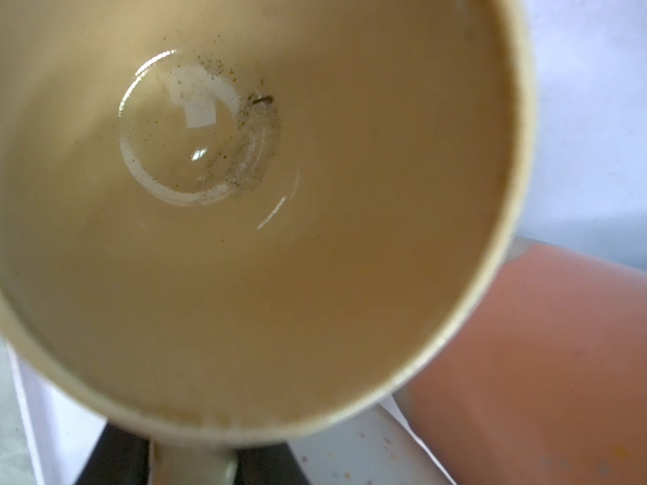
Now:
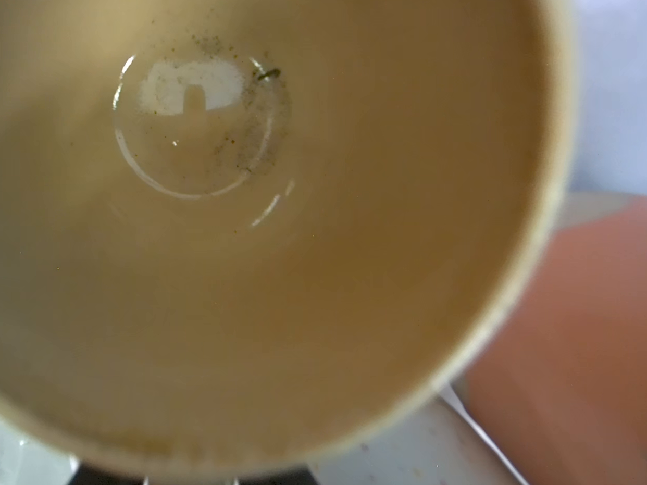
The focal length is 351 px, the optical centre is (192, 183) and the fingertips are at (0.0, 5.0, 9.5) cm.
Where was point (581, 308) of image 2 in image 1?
[503, 335]
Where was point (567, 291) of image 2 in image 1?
[493, 321]
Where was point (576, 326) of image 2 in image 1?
[501, 350]
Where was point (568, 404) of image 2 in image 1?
[496, 415]
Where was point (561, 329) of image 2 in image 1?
[490, 352]
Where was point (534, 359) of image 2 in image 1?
[470, 378]
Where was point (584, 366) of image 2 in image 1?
[507, 383]
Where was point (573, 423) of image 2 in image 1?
[500, 431]
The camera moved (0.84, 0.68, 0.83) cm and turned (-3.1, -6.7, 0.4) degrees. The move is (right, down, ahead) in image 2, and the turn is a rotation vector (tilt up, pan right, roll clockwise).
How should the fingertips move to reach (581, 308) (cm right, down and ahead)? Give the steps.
Same point in image 1: (503, 335)
Lens distortion: small, but non-square pixels can throw off triangulation
Depth by eye: about 8.4 cm
Right of the camera: about 9.3 cm
Down from the camera: about 2.8 cm
From the fingertips = (right, down, depth) - fingertips = (9.3, 2.8, 8.4) - (0.0, 5.0, 9.5) = (9.3, -2.2, -1.1) cm
Would closing now pinch that exact spot? no
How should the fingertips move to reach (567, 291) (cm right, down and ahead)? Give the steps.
Same point in image 1: (493, 321)
Lens distortion: small, but non-square pixels can throw off triangulation
Depth by eye: about 8.8 cm
Right of the camera: about 9.4 cm
Down from the camera: about 2.5 cm
From the fingertips = (right, down, depth) - fingertips = (9.4, 2.5, 8.8) - (0.0, 5.0, 9.5) = (9.4, -2.5, -0.7) cm
Would closing now pinch that exact spot? no
